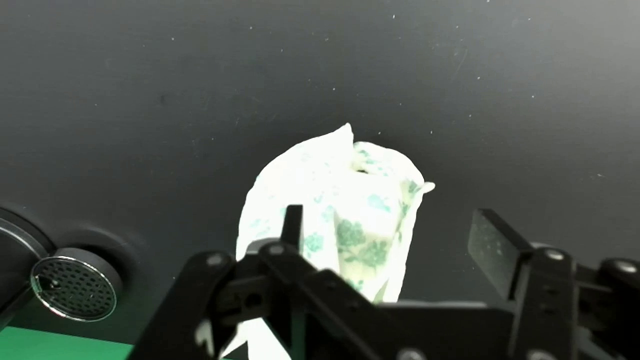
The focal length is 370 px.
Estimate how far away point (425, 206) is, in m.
0.36
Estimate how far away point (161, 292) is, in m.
0.43
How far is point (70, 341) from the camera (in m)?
0.48
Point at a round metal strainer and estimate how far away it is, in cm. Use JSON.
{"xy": [75, 288], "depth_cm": 39.7}
